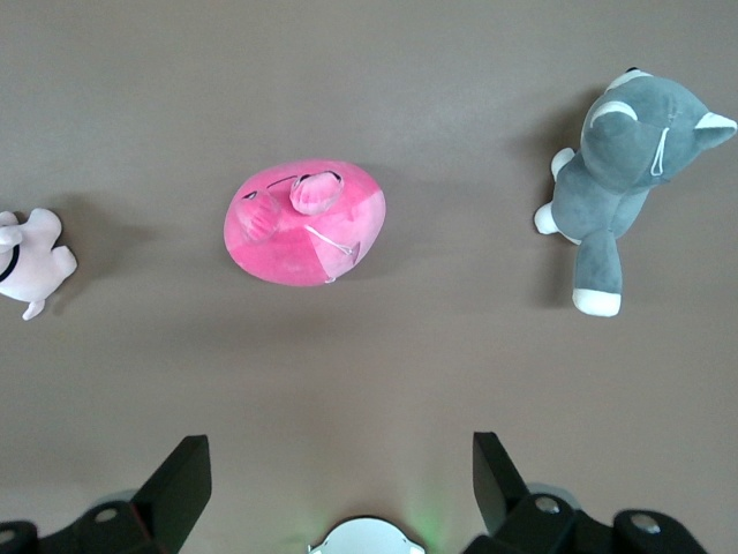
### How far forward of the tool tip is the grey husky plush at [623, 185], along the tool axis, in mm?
325 mm or so.

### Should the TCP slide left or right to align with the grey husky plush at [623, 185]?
Right, judging by the image.

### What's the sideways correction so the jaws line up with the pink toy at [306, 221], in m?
Roughly 0.052 m to the left.

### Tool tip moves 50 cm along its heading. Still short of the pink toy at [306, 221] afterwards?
no

